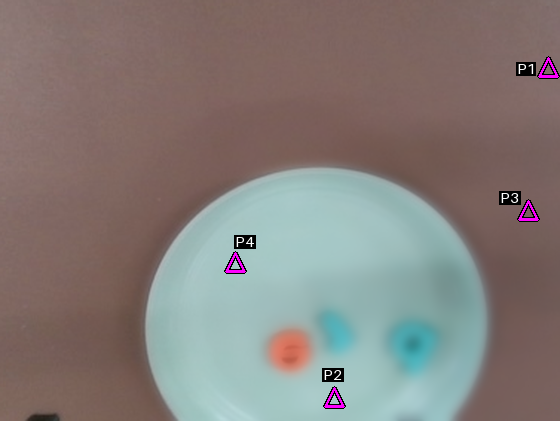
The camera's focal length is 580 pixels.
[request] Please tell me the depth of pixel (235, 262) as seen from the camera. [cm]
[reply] approximately 35.0 cm
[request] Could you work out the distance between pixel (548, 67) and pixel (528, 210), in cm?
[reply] approximately 8.3 cm
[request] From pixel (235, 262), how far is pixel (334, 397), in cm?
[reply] approximately 11.0 cm
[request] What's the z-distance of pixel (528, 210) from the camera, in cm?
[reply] approximately 34.7 cm
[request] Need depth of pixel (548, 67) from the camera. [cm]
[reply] approximately 33.0 cm
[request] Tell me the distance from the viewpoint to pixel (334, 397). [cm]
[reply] approximately 36.9 cm
